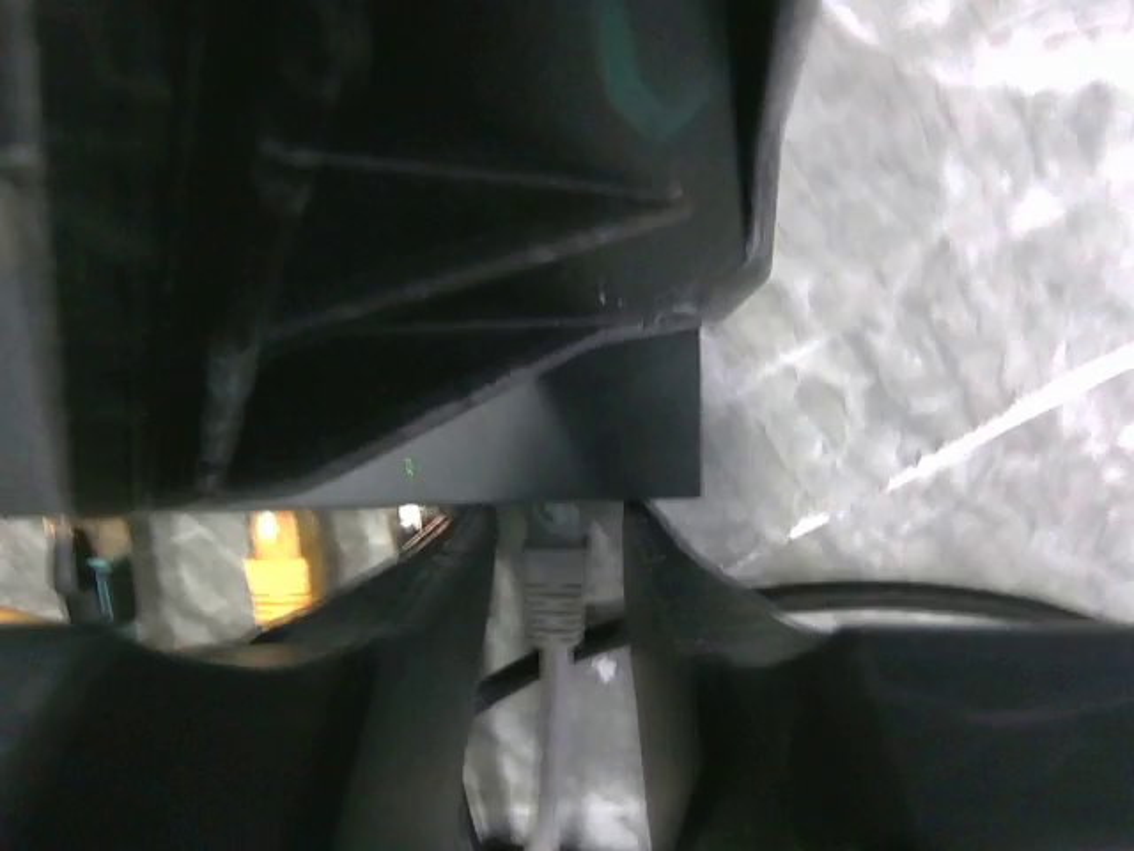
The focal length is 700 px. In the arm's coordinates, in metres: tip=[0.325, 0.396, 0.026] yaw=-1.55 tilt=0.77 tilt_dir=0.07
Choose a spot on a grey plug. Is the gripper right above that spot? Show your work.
Grey plug: at (553, 594)
Where the gripper would land: (556, 504)
Gap right in the image ≈ 0.000 m
Gap up in the image ≈ -0.021 m
Image right, in the arm's axes = (cos(yaw), sin(yaw)) = (cos(-1.55), sin(-1.55)) = (0.021, -1.000)
Image up, in the arm's axes = (-sin(yaw), cos(yaw)) = (1.000, 0.021)
Move = gap right × image right + gap up × image up = 0.000 × (0.021, -1.000) + (-0.021) × (1.000, 0.021) = (-0.021, 0.000) m
New position = tip + move = (0.325, 0.396) + (-0.021, 0.000) = (0.304, 0.396) m
Distance to move = √((-0.021)² + 0.000²) = 0.021 m
Lined up (within 0.02 m)? 0.021 ≥ 0.02, so no
